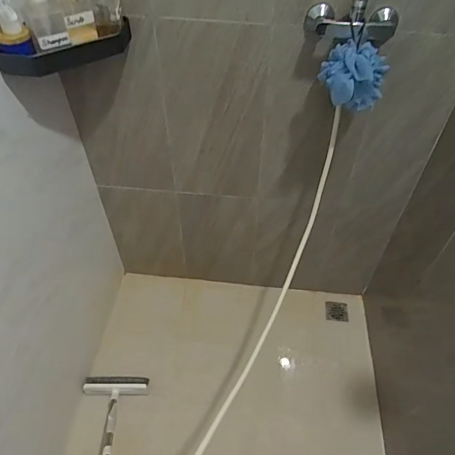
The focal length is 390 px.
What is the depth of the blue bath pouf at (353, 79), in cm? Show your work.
Endpoints: (319, 69), (389, 69)
Actual size ≈ 16.0 cm
Size in pixels = 389 - 319 = 70 px
Depth = focal length × actual size / size in pixels = 390 × 16.0 / 70 = 89.1 cm
